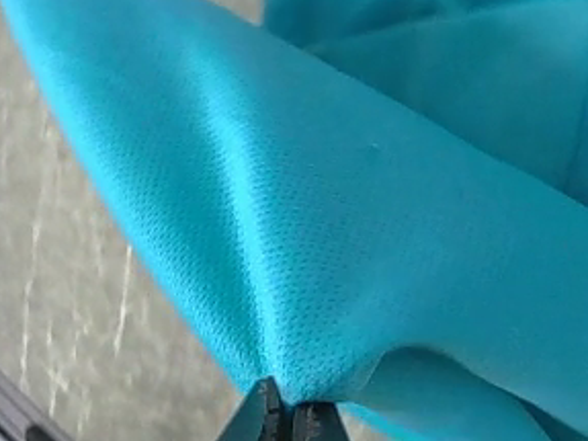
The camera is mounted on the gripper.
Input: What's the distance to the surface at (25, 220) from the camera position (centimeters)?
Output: ~64.3 centimeters
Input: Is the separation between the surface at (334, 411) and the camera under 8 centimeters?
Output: no
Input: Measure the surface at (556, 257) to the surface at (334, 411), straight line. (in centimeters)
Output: ~8.1 centimeters
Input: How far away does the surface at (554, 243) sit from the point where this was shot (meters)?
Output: ~0.184 meters
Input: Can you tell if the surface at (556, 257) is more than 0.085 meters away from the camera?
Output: yes
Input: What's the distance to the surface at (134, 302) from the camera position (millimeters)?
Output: ~519 millimeters
